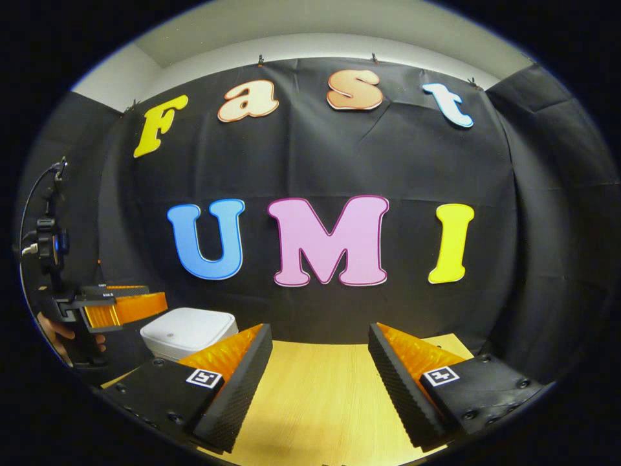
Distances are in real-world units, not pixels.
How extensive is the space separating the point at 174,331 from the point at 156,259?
0.509m

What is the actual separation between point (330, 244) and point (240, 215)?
312mm

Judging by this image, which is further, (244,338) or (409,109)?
(409,109)

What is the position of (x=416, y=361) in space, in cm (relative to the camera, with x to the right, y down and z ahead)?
(5.7, 7.7, 7.9)

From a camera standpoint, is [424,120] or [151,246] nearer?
[424,120]

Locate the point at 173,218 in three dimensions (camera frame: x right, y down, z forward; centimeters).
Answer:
(-52.1, -6.7, 66.4)

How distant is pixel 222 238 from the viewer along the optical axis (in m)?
0.663

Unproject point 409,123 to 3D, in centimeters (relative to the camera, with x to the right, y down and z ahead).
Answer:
(34.0, -43.3, 56.6)

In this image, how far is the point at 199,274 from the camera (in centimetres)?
69.0

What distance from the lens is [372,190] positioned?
1.971 ft

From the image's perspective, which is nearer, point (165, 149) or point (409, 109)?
point (409, 109)

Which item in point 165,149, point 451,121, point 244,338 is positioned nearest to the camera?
point 244,338

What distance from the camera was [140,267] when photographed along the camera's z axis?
2.346 feet

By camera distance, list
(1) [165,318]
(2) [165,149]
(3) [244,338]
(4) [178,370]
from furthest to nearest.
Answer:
1. (2) [165,149]
2. (1) [165,318]
3. (3) [244,338]
4. (4) [178,370]

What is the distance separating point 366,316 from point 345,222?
379 millimetres

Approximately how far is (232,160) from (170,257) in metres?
0.502

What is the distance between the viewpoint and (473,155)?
0.536m

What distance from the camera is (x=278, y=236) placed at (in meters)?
0.647

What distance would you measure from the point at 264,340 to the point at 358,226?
53.0 centimetres

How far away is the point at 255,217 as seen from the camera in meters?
0.650

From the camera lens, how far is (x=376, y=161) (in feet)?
1.945

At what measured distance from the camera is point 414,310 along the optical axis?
63.1 cm

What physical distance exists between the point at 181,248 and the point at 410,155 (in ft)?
2.950
